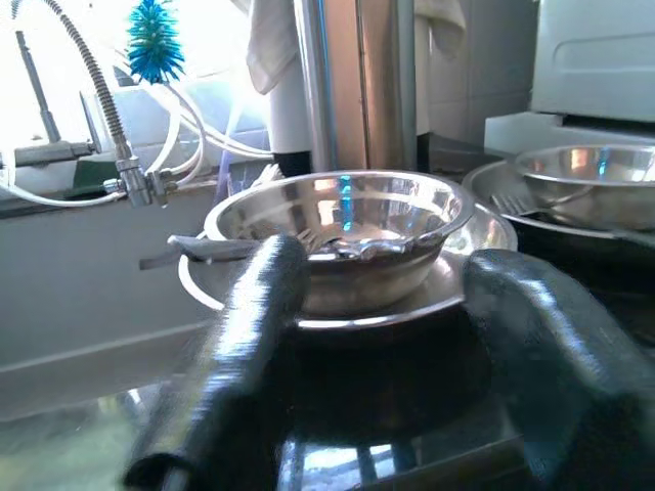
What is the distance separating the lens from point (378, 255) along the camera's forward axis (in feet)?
0.582

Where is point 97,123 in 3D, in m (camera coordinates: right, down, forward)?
(-0.310, -0.153, 0.555)

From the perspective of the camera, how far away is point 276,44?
0.462 metres

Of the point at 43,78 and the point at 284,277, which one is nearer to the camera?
the point at 284,277

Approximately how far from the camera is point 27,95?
52.0 cm

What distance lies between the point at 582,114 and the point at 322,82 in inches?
12.05

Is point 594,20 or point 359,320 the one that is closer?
point 359,320

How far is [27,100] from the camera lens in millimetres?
522

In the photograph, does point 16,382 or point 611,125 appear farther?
point 16,382

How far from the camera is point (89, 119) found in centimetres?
54.4

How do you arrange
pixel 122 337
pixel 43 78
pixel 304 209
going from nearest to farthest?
pixel 304 209
pixel 43 78
pixel 122 337

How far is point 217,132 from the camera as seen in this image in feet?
1.741

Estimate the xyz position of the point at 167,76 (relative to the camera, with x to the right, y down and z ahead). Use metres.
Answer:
(-0.174, -0.174, 0.447)

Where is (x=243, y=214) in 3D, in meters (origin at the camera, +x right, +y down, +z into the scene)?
(-0.051, -0.014, 0.249)

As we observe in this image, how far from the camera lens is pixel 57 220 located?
1.795ft

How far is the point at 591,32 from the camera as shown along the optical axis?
17.32 inches

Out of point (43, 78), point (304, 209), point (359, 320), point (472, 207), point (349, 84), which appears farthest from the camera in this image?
point (43, 78)

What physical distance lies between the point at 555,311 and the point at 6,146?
63.2 centimetres

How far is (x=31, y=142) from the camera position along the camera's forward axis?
0.531 meters

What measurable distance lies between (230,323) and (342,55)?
365mm

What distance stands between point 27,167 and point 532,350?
0.648 metres

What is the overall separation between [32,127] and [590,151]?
2.064ft

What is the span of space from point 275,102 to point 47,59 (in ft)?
0.964
